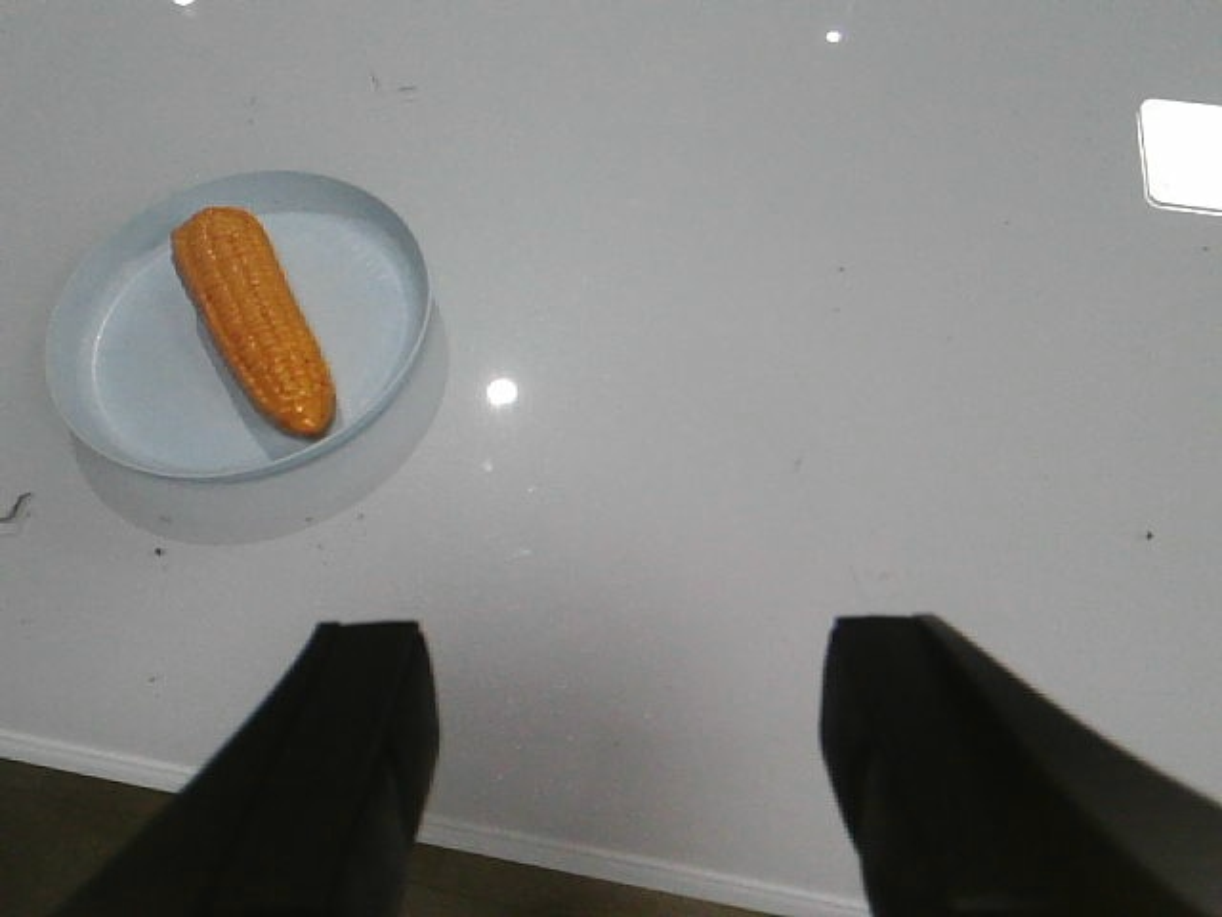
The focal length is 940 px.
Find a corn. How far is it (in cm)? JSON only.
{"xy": [231, 272], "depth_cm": 44.0}
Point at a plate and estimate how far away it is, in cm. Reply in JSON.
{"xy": [146, 392], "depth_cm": 45.6}
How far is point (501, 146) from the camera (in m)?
0.535
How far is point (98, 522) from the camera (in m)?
0.424
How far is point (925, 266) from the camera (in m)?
0.483
